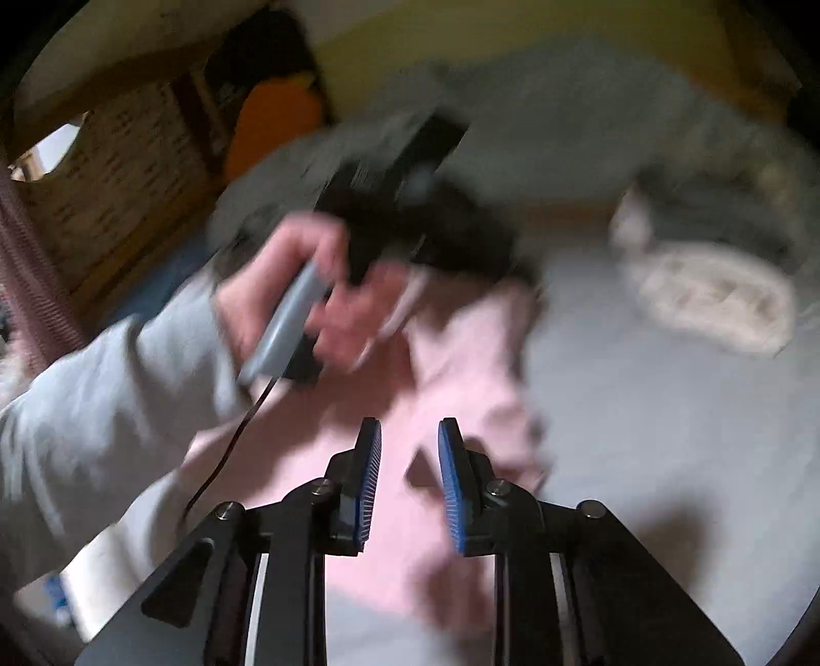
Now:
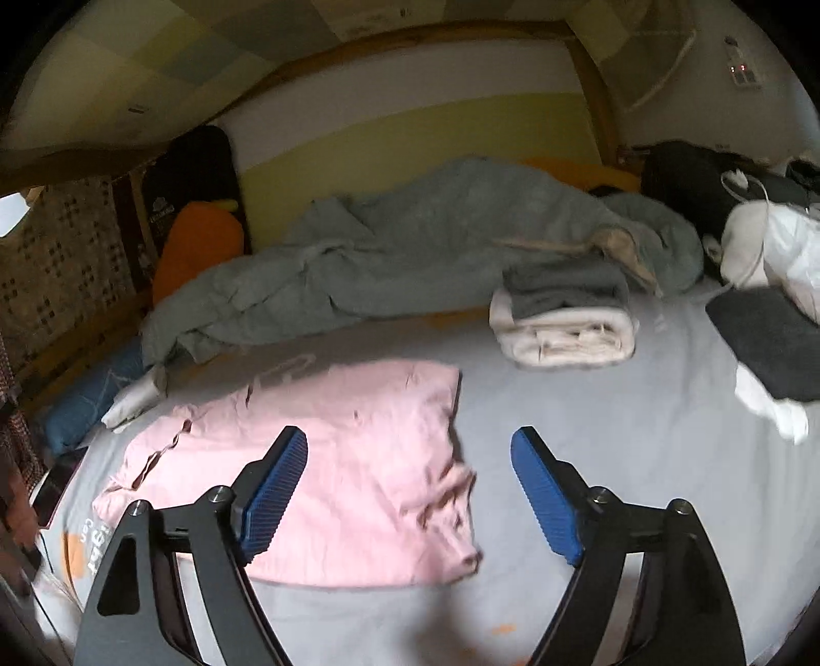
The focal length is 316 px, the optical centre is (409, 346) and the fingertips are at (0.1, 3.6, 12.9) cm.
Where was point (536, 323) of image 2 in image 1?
[680, 255]
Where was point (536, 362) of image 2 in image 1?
[666, 318]
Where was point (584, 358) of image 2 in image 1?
[729, 331]
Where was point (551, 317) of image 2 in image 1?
[701, 254]
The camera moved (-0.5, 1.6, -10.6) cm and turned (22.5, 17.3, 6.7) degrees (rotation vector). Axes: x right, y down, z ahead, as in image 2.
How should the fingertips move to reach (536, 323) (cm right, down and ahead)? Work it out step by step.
Match in image 1: (680, 255)
Lens distortion: too large to triangulate
Depth ~ 34.4 cm
Right of the camera ~ 14.8 cm
Down from the camera ~ -2.7 cm
From the fingertips = (right, down, depth) - fingertips = (14.8, -2.7, 34.4) - (0.1, 3.6, 12.9) = (14.7, -6.3, 21.5) cm
Between the fingers? no
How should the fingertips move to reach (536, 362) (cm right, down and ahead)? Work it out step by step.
Match in image 1: (666, 318)
Lens distortion: too large to triangulate
Depth ~ 33.3 cm
Right of the camera ~ 14.3 cm
Down from the camera ~ 1.8 cm
From the fingertips = (right, down, depth) - fingertips = (14.3, 1.8, 33.3) - (0.1, 3.6, 12.9) = (14.2, -1.8, 20.4) cm
Between the fingers? no
